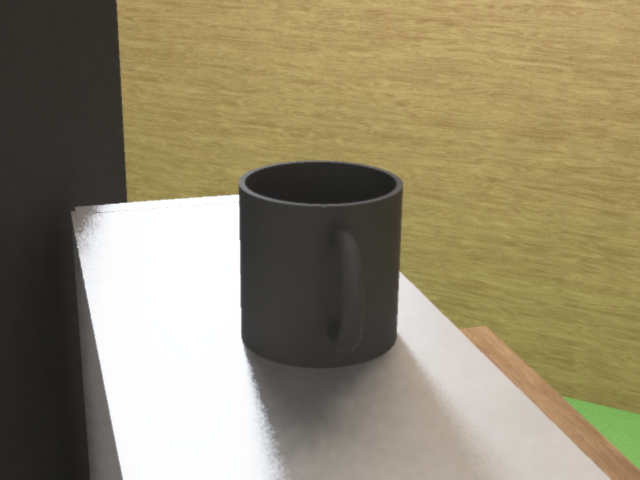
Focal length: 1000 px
Going straight from the spot at pixel <45, 463> to the mug at pixel <307, 262> covers 0.37 metres.
Looking through the camera, the spot at pixel <302, 150> is about 3.26 metres away.
From where the picture was taken, the mug at pixel <307, 262> is about 0.47 metres away.
The distance from the camera to the spot at pixel <108, 187> is 0.80 metres.
